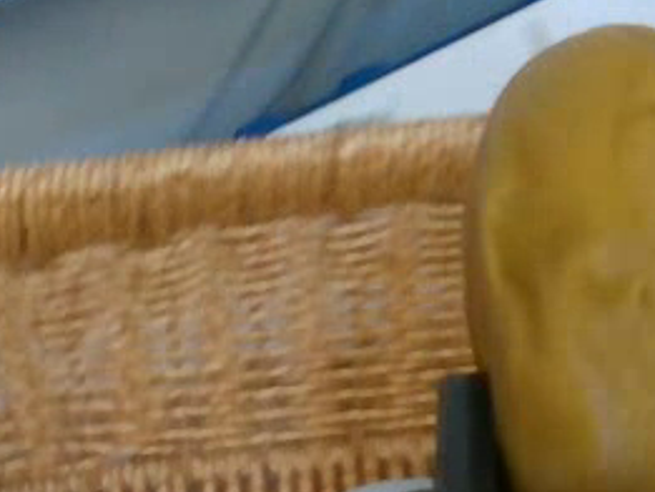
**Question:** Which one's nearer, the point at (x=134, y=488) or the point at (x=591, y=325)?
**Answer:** It looks like the point at (x=591, y=325) is nearer.

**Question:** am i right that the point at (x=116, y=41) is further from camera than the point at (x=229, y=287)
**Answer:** Yep.

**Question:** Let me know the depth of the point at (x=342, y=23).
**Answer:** Looks like 0.753 meters.

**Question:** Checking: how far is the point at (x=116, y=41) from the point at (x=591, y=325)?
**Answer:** I'd say 0.537 meters.

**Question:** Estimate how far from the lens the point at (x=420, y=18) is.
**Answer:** The depth is 0.782 meters.

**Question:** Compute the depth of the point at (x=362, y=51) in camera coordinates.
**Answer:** That's 0.781 meters.

